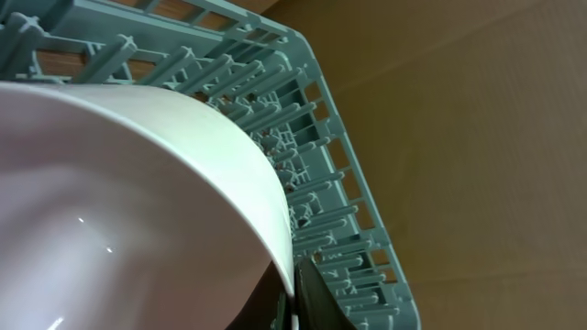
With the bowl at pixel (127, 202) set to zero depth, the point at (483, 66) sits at 29.2 cm.
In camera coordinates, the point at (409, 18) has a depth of 46.1 cm.
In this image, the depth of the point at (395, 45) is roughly 47.8 cm.
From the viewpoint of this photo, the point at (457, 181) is 46.8 cm away.
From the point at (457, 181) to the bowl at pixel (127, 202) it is 47.4 cm.
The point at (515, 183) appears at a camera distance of 43.2 cm.
